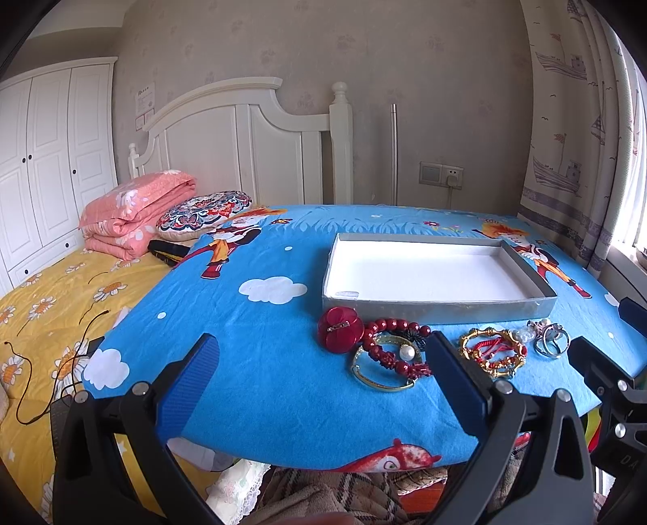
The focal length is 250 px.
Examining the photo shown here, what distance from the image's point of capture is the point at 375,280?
0.314 metres

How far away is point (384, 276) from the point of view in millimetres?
321

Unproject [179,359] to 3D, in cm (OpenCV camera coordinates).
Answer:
(-14.2, 9.2, 20.5)

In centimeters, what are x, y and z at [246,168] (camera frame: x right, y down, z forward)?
(-34.2, -44.2, 103.1)

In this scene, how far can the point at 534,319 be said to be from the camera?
0.715 ft

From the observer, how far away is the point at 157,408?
0.055 meters

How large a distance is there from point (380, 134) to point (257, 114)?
20.58 inches

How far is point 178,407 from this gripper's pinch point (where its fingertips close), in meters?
0.083

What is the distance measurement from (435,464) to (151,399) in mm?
169

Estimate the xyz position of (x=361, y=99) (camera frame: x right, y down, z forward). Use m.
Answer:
(0.148, -0.632, 0.790)

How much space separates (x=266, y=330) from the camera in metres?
0.245

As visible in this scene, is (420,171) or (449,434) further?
(420,171)

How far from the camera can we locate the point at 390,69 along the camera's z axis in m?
0.695

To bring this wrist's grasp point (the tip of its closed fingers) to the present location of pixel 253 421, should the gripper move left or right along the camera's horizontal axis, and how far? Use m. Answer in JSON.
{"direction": "left", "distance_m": 0.052}

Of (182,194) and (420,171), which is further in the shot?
(182,194)

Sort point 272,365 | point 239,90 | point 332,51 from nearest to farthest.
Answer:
point 272,365
point 332,51
point 239,90

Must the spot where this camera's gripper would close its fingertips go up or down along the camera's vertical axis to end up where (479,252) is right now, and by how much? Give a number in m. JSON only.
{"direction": "up", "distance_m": 0.057}

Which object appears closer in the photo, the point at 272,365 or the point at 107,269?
the point at 272,365

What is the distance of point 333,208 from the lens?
0.593 m

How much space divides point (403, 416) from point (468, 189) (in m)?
0.925

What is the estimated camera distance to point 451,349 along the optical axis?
8.3 centimetres

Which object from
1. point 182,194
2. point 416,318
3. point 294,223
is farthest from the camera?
point 182,194

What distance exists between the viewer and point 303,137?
0.893 meters

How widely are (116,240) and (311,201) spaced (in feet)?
2.935

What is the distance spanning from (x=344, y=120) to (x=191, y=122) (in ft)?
2.665

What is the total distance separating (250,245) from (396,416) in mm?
368

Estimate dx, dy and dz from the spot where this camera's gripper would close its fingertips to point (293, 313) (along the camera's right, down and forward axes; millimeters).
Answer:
(-31, 17, 138)
